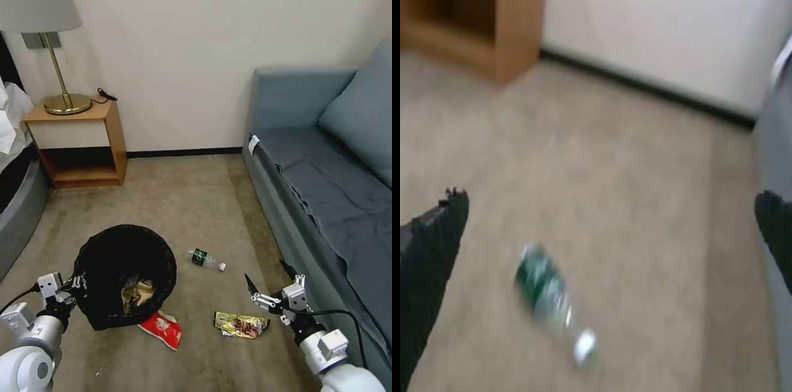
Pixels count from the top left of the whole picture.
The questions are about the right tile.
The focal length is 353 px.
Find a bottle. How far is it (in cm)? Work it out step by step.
Location: (553, 302)
Edge pixels: (534, 317), (569, 298)
Size in pixels = sqrt((569 - 534)**2 + (317 - 298)**2) = 40 px
Actual size ~ 5.8 cm
Depth = focal length * actual size / size in pixels = 353 * 5.8 / 40 = 51.2 cm
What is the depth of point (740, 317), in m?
0.625
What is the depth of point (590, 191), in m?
0.819
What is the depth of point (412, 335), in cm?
8.6
